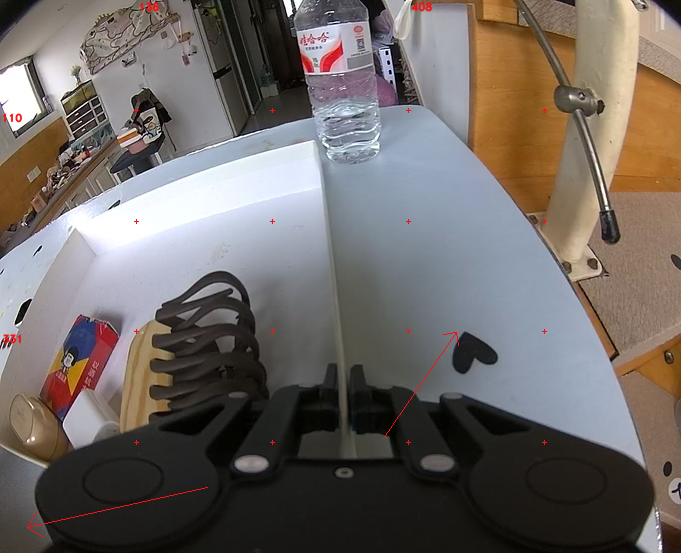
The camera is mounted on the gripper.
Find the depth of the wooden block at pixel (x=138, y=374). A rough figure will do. About 153 mm.
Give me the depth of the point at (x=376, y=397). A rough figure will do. About 94 mm.
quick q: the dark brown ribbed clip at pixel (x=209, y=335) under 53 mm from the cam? Nope.
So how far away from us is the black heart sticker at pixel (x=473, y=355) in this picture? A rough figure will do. About 159 mm.
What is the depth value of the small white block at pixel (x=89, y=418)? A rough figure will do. About 134 mm.
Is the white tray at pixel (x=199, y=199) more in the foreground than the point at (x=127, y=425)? Nope.
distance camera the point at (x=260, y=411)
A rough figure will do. About 80 mm.
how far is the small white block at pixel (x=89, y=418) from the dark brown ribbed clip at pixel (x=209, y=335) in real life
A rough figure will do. About 112 mm.
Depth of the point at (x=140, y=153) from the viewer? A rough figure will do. About 1653 mm.
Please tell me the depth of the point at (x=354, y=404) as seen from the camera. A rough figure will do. About 93 mm.
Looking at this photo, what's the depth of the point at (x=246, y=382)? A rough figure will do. About 124 mm.
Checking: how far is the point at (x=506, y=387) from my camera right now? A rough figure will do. About 144 mm.
